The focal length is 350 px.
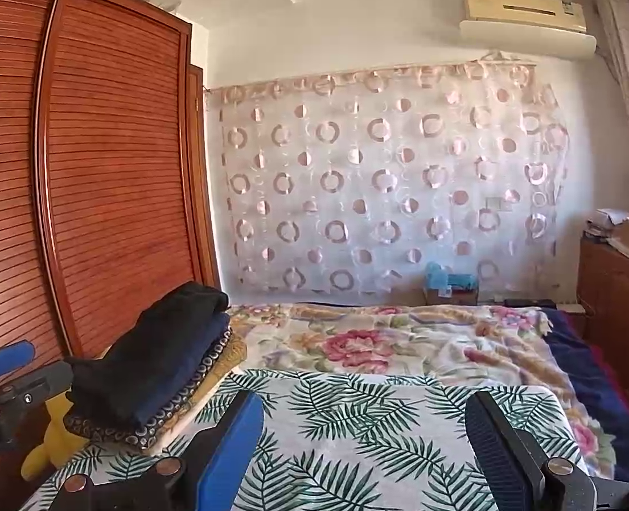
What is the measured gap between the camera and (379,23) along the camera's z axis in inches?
73.58

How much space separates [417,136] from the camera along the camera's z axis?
76.13 inches

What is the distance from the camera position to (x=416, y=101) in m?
1.90

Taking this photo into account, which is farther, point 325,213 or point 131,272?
point 325,213

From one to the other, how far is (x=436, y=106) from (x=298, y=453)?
2.03 metres

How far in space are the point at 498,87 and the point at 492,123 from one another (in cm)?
25.0

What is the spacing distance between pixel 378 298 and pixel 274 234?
0.77 meters

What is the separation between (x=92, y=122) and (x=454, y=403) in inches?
42.53

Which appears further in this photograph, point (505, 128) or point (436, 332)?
point (505, 128)

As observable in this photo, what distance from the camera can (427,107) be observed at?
6.189 feet

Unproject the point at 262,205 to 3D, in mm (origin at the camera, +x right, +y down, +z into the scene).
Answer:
(-331, -322, 2215)

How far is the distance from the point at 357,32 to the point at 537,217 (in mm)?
1603

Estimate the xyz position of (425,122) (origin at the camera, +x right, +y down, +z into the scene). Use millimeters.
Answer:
(622, -801, 1907)

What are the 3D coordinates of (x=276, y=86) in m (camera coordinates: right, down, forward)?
(-0.270, -1.088, 2.075)

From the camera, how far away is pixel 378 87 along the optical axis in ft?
6.35

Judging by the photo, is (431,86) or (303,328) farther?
(431,86)

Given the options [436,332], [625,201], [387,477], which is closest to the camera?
[387,477]

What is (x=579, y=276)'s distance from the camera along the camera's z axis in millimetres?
1788

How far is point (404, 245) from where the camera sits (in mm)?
2059

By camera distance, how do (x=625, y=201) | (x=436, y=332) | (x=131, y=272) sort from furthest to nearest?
(x=625, y=201), (x=436, y=332), (x=131, y=272)

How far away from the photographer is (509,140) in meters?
1.79

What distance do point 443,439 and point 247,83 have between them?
2.33 m

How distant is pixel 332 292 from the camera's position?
2206 millimetres
